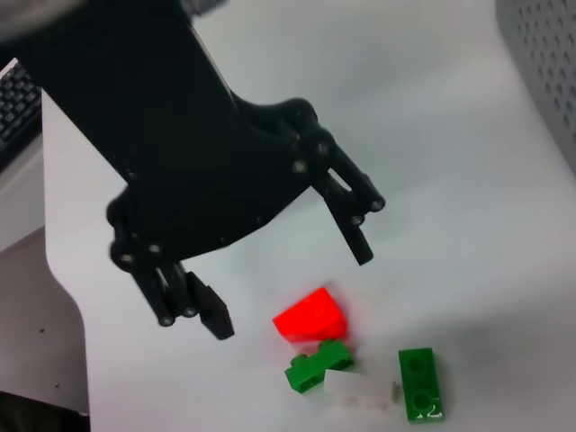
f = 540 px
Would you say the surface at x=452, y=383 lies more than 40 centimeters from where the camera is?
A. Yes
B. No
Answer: B
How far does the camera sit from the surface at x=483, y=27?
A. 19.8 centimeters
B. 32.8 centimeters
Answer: B
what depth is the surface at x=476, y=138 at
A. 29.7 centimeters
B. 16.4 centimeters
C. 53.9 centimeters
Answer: A
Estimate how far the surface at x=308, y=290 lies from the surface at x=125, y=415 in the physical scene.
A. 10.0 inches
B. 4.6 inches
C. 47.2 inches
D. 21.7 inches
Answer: B
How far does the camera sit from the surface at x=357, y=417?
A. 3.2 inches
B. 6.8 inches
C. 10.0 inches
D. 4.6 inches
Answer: C
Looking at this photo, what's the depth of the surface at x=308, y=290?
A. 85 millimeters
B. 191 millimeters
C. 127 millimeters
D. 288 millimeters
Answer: D
